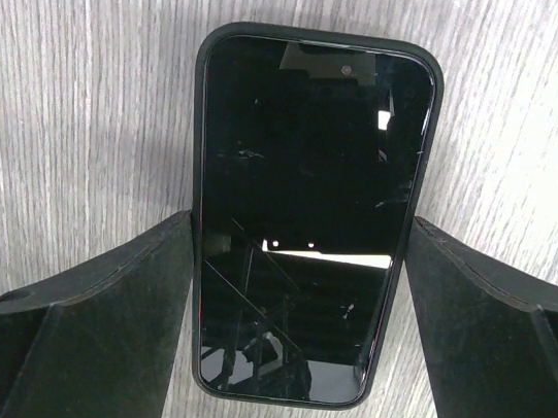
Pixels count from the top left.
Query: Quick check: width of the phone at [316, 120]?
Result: approximately 0.072 metres
